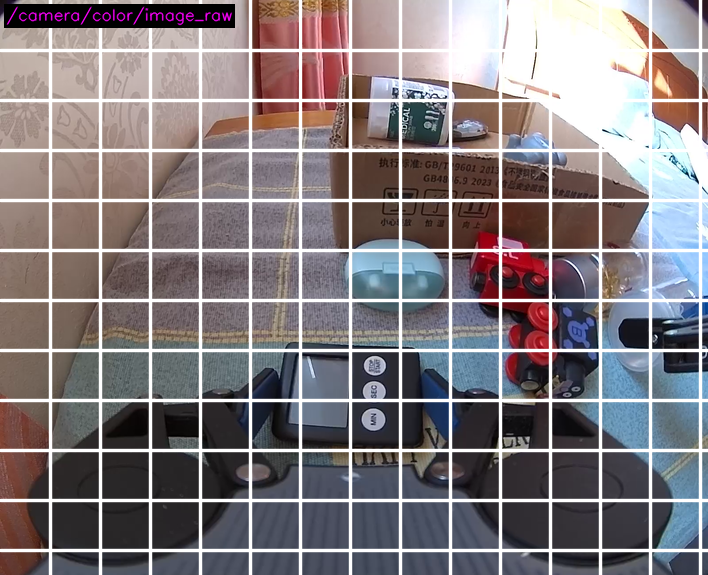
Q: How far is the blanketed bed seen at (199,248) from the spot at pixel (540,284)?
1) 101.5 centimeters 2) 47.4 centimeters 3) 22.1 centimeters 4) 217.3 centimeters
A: 3
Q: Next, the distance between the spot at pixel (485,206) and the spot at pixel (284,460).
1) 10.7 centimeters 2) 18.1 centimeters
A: 2
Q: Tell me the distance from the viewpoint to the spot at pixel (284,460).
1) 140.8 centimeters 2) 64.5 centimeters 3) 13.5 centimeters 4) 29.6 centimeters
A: 3
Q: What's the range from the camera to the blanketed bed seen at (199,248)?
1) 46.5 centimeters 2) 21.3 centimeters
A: 2
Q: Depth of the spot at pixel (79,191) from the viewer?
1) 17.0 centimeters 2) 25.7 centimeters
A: 1
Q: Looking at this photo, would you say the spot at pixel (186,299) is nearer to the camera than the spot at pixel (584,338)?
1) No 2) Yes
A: 1
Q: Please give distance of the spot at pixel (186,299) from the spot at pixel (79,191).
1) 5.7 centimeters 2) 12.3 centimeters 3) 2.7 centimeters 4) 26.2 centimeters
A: 2
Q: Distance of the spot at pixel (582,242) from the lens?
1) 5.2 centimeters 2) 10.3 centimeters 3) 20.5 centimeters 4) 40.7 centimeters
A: 3
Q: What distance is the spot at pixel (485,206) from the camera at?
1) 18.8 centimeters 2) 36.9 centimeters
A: 1
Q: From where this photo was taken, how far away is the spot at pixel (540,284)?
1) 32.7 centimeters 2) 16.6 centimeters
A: 2
